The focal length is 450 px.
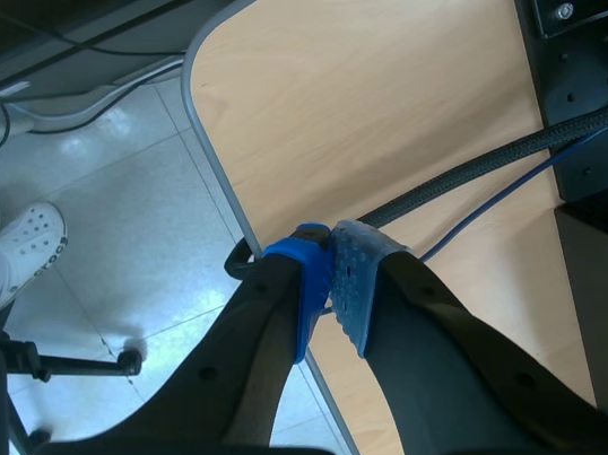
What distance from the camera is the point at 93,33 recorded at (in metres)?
0.492

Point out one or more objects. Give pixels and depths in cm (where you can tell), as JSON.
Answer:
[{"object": "wooden desk", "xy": [378, 94], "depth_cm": 32.6}, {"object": "black cable", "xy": [491, 162]}]

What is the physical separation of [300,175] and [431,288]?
0.253m

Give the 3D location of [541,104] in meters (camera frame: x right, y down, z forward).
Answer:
(0.177, -0.092, 0.334)

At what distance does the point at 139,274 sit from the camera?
1.078 m

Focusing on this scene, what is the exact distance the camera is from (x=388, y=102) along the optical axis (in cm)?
32.8

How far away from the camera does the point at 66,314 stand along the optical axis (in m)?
1.096

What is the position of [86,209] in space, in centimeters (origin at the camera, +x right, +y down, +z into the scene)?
(-50.8, -4.2, 101.7)

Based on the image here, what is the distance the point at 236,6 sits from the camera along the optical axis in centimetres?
29.8

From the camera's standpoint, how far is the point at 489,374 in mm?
67

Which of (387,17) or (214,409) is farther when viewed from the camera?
(387,17)

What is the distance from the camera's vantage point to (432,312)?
83mm

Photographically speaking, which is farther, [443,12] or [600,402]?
[600,402]

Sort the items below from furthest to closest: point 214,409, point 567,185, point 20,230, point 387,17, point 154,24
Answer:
point 20,230 > point 154,24 > point 567,185 > point 387,17 > point 214,409

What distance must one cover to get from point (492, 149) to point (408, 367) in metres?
0.297

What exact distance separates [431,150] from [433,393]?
0.285 metres

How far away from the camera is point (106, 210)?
3.351ft

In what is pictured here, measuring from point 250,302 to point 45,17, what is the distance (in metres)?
0.488
